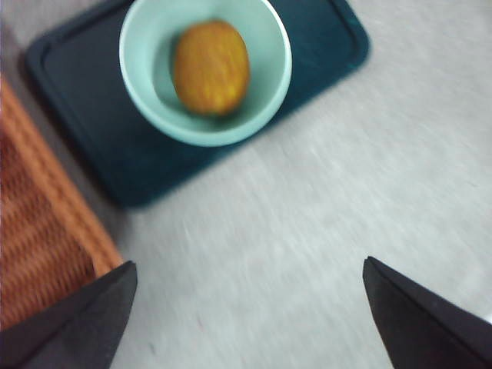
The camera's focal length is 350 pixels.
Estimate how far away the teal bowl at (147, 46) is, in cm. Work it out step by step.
True size: about 12.0 cm
Edge pixels: (121, 73), (290, 73)
Size in pixels = 290 - 121 = 169 px
Distance from the camera = focal length * true size / size in pixels = 350 * 12.0 / 169 = 24.9 cm
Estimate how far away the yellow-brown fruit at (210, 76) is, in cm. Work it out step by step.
True size: about 7.3 cm
Edge pixels: (208, 114), (215, 20)
Size in pixels = sqrt((215 - 208)^2 + (114 - 20)^2) = 94 px
Distance from the camera = focal length * true size / size in pixels = 350 * 7.3 / 94 = 27.2 cm
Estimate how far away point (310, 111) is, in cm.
31.7
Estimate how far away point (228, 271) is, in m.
0.301
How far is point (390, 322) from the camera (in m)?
0.103
